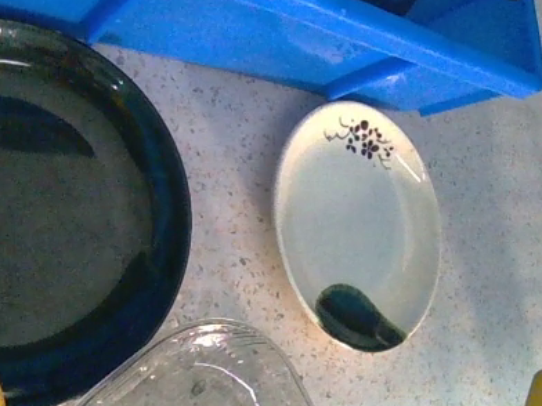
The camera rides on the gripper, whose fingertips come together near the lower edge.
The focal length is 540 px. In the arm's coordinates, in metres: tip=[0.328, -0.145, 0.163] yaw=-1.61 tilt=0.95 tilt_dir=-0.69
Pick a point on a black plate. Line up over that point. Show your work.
Black plate: pixel (0, 213)
Where the gripper would land: (18, 358)
Offset right in the image ≈ -0.011 m
Offset up in the image ≈ 0.055 m
Image right, in the arm's axes = (cos(yaw), sin(yaw)) = (cos(-1.61), sin(-1.61)) = (-0.039, -0.999)
Image up, in the arm's axes = (-sin(yaw), cos(yaw)) = (0.999, -0.039)
Move = offset right × image right + offset up × image up = -0.011 × (-0.039, -0.999) + 0.055 × (0.999, -0.039) = (0.055, 0.009) m
Target = tip + move = (0.328, -0.145) + (0.055, 0.009) = (0.383, -0.136) m
Length of the move = √(0.055² + 0.009²) = 0.056 m
Lined up before the move (within 0.02 m)? 0.056 ≥ 0.02, so no
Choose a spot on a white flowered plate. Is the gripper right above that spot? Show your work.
White flowered plate: pixel (354, 196)
Where the gripper would land: (18, 358)
Offset right in the image ≈ 0.197 m
Offset up in the image ≈ 0.095 m
Image right, in the arm's axes = (cos(yaw), sin(yaw)) = (cos(-1.61), sin(-1.61)) = (-0.039, -0.999)
Image up, in the arm's axes = (-sin(yaw), cos(yaw)) = (0.999, -0.039)
Move = offset right × image right + offset up × image up = 0.197 × (-0.039, -0.999) + 0.095 × (0.999, -0.039) = (0.087, -0.201) m
Target = tip + move = (0.328, -0.145) + (0.087, -0.201) = (0.415, -0.346) m
Length of the move = √(0.087² + (-0.201)²) = 0.219 m
Lined up (within 0.02 m)? 0.219 ≥ 0.02, so no
